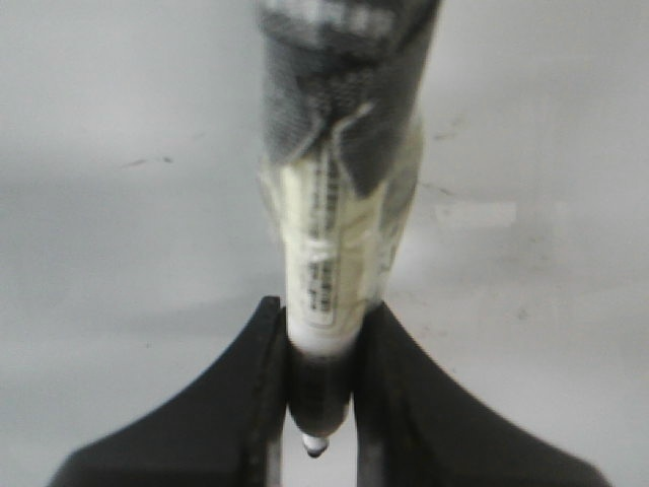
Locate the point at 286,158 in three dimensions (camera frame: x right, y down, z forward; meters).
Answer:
(-0.005, -0.009, 0.068)

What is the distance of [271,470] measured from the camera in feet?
0.25

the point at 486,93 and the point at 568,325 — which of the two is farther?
the point at 568,325

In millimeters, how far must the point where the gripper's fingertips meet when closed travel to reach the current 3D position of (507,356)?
53

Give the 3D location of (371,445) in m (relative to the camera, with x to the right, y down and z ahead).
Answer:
(0.008, 0.039, 0.088)

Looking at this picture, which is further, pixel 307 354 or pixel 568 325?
pixel 568 325

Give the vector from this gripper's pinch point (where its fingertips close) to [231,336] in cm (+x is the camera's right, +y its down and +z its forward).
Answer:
(-2.3, -0.5, 0.9)

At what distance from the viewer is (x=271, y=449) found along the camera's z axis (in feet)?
0.25

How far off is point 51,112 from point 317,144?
0.05m

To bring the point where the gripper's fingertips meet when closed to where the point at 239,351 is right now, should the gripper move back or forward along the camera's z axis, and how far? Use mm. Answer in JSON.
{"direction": "back", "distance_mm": 29}

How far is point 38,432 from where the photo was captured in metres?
0.15

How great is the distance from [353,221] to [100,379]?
0.322ft

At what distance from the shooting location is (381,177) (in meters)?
0.07

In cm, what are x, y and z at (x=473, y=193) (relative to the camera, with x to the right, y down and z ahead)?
(3.0, -0.6, 10.0)

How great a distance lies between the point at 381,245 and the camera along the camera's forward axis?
8.7 cm

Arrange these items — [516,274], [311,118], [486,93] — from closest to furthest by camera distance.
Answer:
[311,118] → [486,93] → [516,274]

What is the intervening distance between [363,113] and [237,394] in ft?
0.14

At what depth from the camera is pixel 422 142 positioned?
9.4 cm

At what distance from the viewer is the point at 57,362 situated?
12.9 centimetres

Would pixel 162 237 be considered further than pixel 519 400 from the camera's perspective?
No

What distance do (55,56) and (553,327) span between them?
0.405 feet

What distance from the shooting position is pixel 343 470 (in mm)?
173

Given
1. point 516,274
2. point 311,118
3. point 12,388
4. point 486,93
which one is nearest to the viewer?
point 311,118

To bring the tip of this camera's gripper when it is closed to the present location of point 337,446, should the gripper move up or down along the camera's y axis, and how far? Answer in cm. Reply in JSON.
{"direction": "down", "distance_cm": 4.1}

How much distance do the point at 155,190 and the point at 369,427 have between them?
6.0 cm

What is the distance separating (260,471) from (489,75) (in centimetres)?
6.9

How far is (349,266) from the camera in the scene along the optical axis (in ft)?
0.26
